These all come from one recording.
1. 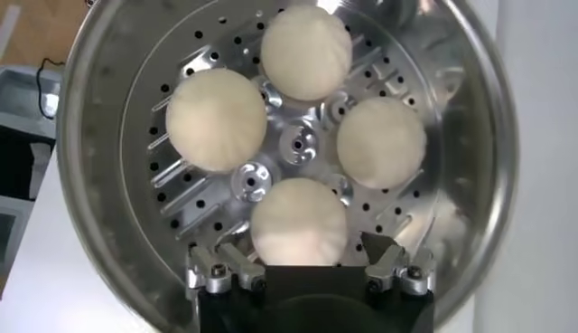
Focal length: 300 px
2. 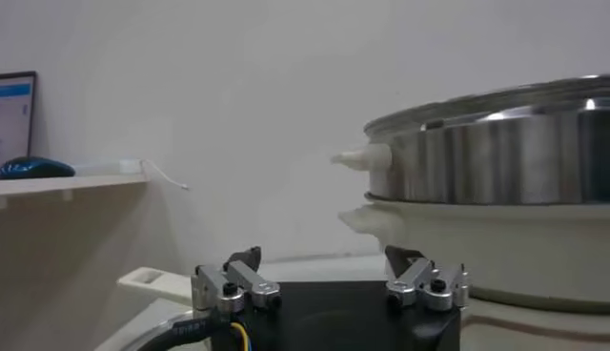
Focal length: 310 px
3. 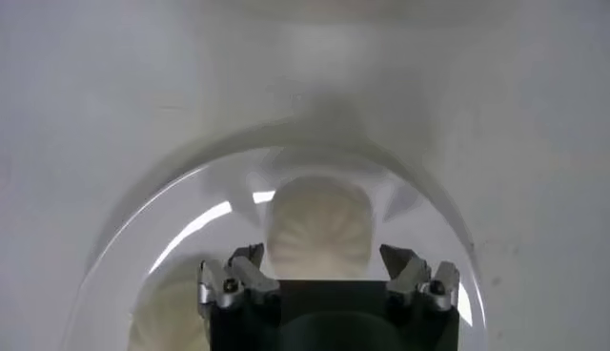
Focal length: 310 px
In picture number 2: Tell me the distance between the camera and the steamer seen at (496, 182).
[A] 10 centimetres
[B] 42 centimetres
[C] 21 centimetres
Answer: C
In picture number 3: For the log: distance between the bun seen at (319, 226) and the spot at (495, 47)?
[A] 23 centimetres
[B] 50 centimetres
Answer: A
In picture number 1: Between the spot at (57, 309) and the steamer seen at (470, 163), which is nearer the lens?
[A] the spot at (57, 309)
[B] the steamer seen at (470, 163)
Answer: B
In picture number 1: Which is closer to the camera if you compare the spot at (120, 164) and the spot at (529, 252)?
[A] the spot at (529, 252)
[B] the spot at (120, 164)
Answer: B
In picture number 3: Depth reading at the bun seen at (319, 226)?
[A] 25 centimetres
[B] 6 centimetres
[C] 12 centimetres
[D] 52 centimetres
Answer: A
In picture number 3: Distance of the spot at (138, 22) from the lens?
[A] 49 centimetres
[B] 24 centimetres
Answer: B
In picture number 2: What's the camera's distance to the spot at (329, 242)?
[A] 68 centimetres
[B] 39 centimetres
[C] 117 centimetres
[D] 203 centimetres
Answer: A
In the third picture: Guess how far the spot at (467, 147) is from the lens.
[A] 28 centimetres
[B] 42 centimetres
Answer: A
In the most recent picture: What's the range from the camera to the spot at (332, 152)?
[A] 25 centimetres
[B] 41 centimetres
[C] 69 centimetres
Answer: A
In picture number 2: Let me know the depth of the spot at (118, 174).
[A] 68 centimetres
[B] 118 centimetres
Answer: A
